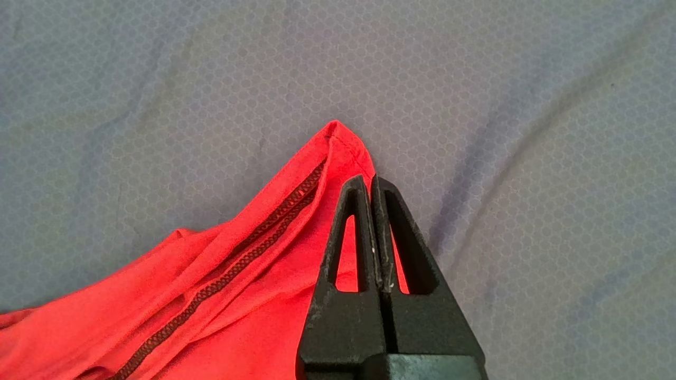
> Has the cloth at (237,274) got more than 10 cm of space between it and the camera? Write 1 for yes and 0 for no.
1
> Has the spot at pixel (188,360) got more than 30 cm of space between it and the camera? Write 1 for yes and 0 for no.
0
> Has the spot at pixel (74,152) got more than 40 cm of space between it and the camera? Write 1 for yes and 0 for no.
0
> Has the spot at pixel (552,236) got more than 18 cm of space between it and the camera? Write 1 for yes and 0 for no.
1
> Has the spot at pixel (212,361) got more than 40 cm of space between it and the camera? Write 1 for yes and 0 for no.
0
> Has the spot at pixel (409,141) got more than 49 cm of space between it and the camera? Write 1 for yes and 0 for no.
0
